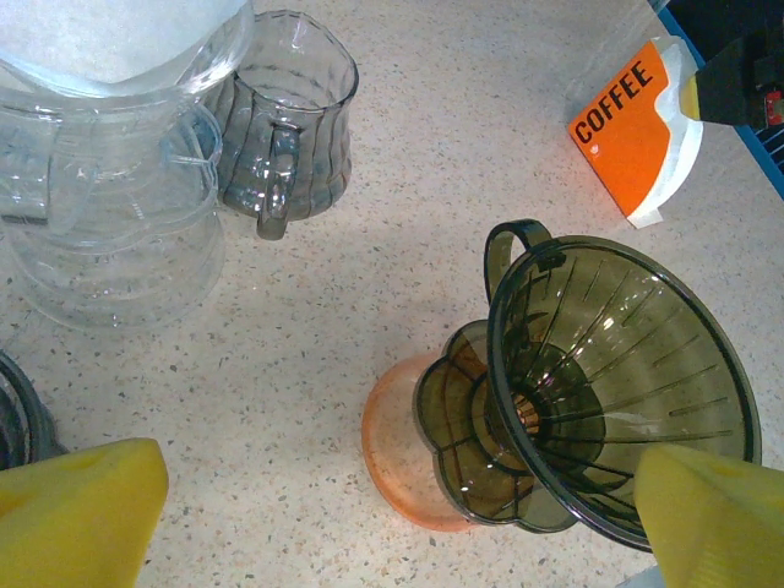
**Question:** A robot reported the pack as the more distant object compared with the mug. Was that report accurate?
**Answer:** yes

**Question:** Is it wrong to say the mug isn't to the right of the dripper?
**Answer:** no

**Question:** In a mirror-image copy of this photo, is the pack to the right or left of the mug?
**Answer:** left

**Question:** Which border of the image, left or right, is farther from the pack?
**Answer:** left

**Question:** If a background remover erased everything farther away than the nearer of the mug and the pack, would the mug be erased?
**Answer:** no

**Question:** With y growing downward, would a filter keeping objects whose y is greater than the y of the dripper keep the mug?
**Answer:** no

